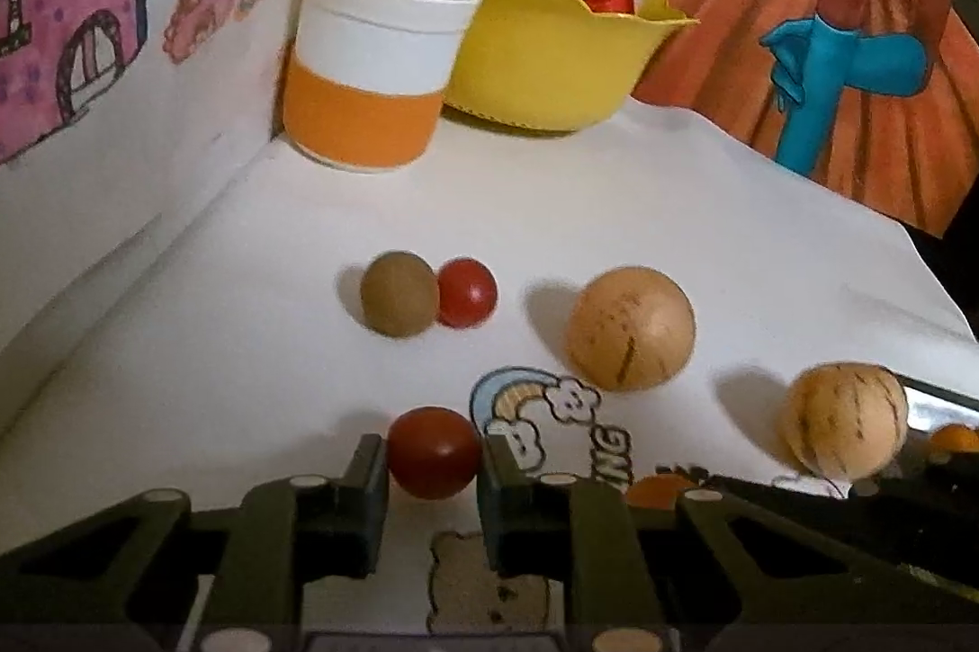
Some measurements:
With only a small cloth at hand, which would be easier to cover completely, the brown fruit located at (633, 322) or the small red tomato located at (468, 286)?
the small red tomato
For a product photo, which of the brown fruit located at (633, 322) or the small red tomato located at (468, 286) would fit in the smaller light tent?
the small red tomato
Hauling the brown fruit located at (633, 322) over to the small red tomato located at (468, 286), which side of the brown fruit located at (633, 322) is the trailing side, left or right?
right
